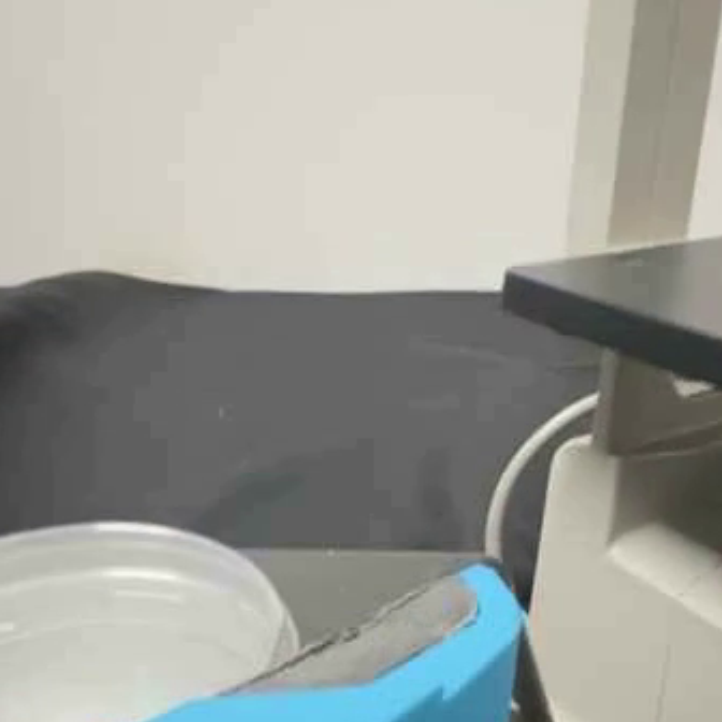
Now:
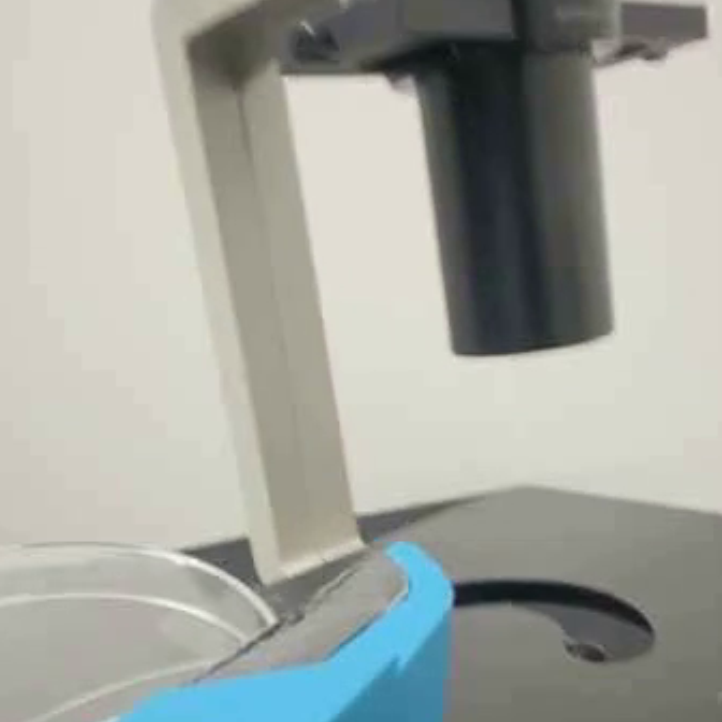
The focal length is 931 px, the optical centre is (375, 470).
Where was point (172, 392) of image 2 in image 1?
[362, 119]
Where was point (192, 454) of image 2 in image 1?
[369, 193]
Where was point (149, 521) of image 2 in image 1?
[311, 258]
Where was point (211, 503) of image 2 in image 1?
[378, 251]
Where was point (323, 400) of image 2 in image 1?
[700, 56]
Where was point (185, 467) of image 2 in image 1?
[359, 206]
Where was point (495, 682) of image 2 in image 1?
out of view
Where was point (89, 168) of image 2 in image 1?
out of view
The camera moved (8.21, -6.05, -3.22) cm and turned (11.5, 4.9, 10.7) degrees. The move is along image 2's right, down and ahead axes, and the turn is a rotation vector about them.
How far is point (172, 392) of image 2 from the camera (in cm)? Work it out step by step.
Same point in image 1: (362, 119)
Lens distortion: small
Without the rotation = (362, 119) rotated by (-11.5, -4.9, -10.7) degrees = (240, 332)
Disparity in x = 240 - 172 = 68 px
Pixels from centre = 240 - 375 = -135 px
Depth = (focal length * move right - pixels from centre * move ahead) / disparity = (931 * 8.21 - (-135) * (-3.22)) / 68 = (7643.51 - 434.7) / 68 = 7208.81 / 68 = 106.0 cm
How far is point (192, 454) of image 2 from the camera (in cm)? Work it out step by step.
Same point in image 1: (369, 193)
Lens distortion: small
Without the rotation = (369, 193) rotated by (-11.5, -4.9, -10.7) degrees = (258, 398)
Disparity in x = 258 - 192 = 66 px
Pixels from centre = 258 - 375 = -117 px
Depth = (focal length * move right - pixels from centre * move ahead) / disparity = (931 * 8.21 - (-117) * (-3.22)) / 66 = (7643.51 - 376.74) / 66 = 7266.77 / 66 = 110.1 cm
